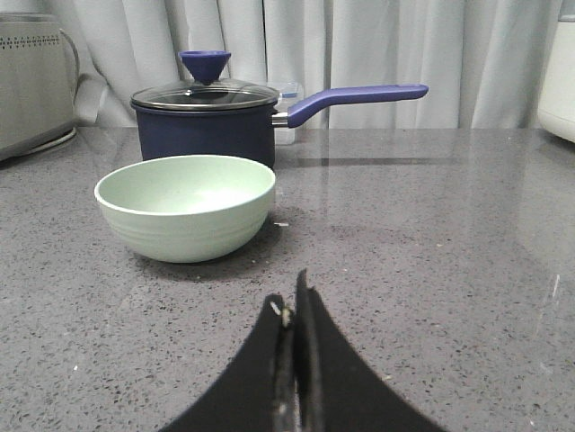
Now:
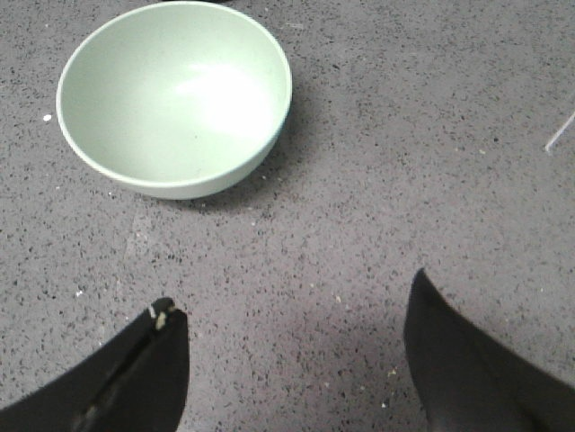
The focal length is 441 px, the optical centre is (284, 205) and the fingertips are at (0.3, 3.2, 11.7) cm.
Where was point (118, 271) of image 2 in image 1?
[109, 318]
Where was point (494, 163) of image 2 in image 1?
[451, 250]
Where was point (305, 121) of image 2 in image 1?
[288, 235]
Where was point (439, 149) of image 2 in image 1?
[403, 245]
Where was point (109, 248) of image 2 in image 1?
[104, 305]
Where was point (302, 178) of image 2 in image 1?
[287, 261]
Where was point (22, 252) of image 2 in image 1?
[20, 309]
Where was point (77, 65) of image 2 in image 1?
[111, 179]
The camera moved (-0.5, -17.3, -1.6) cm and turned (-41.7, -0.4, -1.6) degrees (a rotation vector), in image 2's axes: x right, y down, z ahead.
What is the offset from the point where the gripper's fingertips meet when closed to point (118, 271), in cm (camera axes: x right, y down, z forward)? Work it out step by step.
Match in image 1: (109, 318)
Lens distortion: small
With the camera's turn undone = (109, 318) rotated by (41.7, 0.4, 1.6) degrees = (98, -29)
Parallax in y = -29 − 271 = -300 px
Pixels from centre = -29 − 205 = -234 px
Depth = (focal length × move down − pixels from centre × move ahead) ÷ parallax = (441 × (-17.3) − (-234) × (-1.6)) ÷ (-300) = (-7629.3 − 374.4) ÷ (-300) = -8003.7 ÷ (-300) = 26.7 cm
Right of the camera = (x − centre x) × depth ÷ focal length = (118 − 284) × 26.7 ÷ 441 = -10.1 cm
Down from the camera = (y − centre y) × depth ÷ focal length = (271 − 205) × 26.7 ÷ 441 = 4.0 cm
Offset = (right, down, depth) − fingertips = (-10.1, 4.0, 26.7) − (0.3, 3.2, 11.7) = (-10.4, 0.8, 15.0) cm
Would the fingertips close on that exact spot? no
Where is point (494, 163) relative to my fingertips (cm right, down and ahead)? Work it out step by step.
Match in image 1: (451, 250)
Lens distortion: small
With the camera's turn undone = (451, 250) rotated by (41.7, 0.4, 1.6) degrees = (496, -108)
Parallax in y = -108 − 163 = -271 px
Pixels from centre = -108 − 205 = -313 px
Depth = (focal length × move down − pixels from centre × move ahead) ÷ parallax = (441 × (-17.3) − (-313) × (-1.6)) ÷ (-271) = (-7629.3 − 500.8) ÷ (-271) = -8130.1 ÷ (-271) = 30.0 cm
Right of the camera ≈ 14.1 cm
Down from the camera ≈ -2.8 cm
Offset = (right, down, depth) − fingertips = (14.1, -2.8, 30.0) − (0.3, 3.2, 11.7) = (13.8, -6.0, 18.3) cm
Would the fingertips close on that exact spot? no
